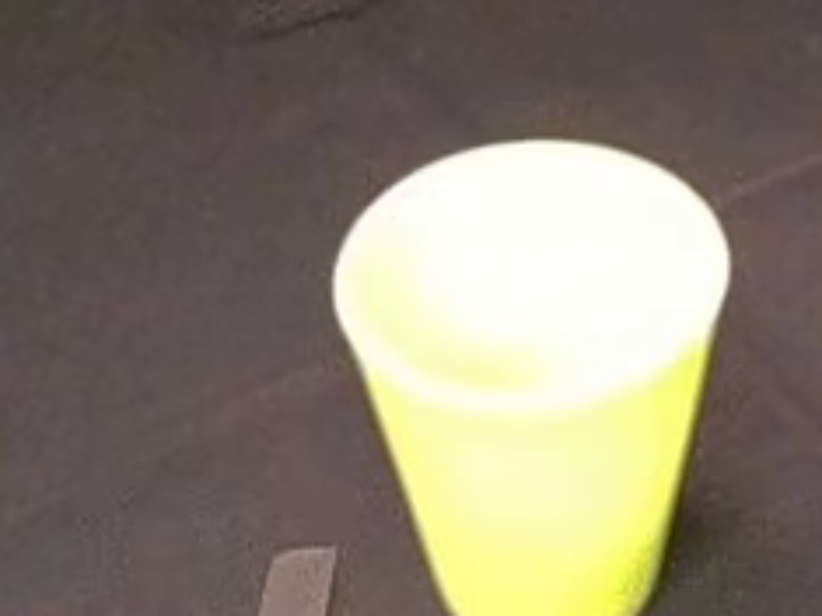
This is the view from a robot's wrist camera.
Let's figure out how wide the yellow-green cup is.
5.6 cm
What's the depth of the yellow-green cup in this frame?
26.1 cm
What's the overall length of the yellow-green cup?
9.1 cm
